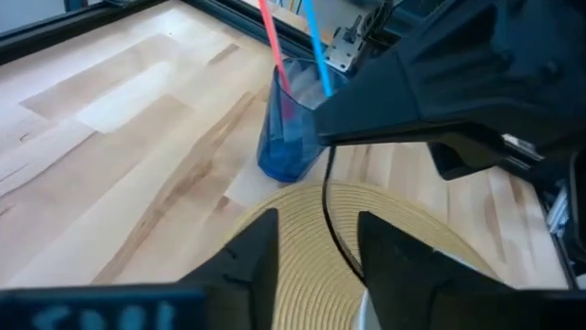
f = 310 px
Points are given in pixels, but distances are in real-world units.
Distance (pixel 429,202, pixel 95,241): 388 millimetres
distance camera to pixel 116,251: 247 millimetres
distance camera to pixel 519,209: 480 millimetres
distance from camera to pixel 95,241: 247 millimetres
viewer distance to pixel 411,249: 75 millimetres
